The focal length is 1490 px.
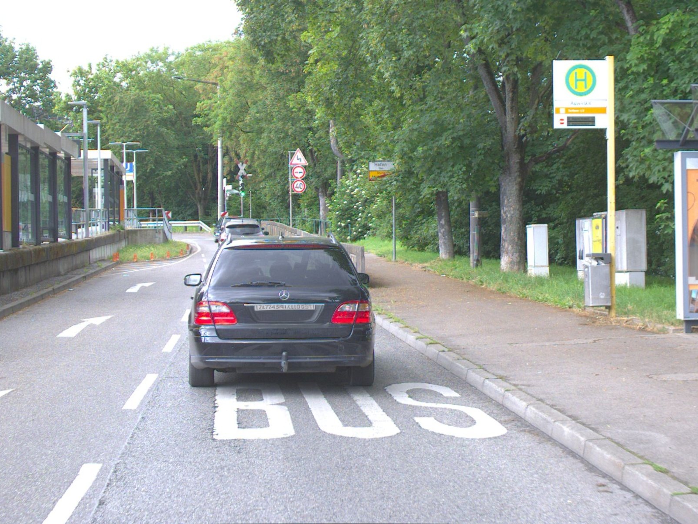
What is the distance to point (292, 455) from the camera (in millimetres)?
10376

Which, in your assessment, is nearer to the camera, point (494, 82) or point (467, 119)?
point (467, 119)

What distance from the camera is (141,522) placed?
808 cm

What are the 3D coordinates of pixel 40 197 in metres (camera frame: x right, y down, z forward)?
(-6.85, -1.42, 33.09)

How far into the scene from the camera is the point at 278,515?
825 centimetres

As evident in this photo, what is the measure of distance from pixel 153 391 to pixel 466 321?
8.57 meters

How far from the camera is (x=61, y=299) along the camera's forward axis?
1159 inches

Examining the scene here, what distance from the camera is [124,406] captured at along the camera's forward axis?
12.9m

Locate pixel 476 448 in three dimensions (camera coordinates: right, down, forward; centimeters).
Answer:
(92, 134, 1082)

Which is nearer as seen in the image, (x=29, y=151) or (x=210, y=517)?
(x=210, y=517)

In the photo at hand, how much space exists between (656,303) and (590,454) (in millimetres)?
11792

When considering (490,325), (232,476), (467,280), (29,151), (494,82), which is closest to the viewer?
(232,476)

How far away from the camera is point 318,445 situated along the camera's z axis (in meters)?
10.8

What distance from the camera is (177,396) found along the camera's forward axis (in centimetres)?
1342

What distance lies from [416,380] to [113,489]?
6921 mm

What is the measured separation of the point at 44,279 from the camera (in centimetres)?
3233

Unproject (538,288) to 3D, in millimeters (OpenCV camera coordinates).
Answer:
(3567, 498, 28238)

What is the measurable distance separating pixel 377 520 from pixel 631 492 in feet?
5.90

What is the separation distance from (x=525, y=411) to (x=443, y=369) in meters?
4.04

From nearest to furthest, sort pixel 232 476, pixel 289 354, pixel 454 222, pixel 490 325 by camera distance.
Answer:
pixel 232 476 < pixel 289 354 < pixel 490 325 < pixel 454 222

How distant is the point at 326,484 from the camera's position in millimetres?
9185

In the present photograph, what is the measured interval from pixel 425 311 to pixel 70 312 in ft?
20.2

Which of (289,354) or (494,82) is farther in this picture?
(494,82)
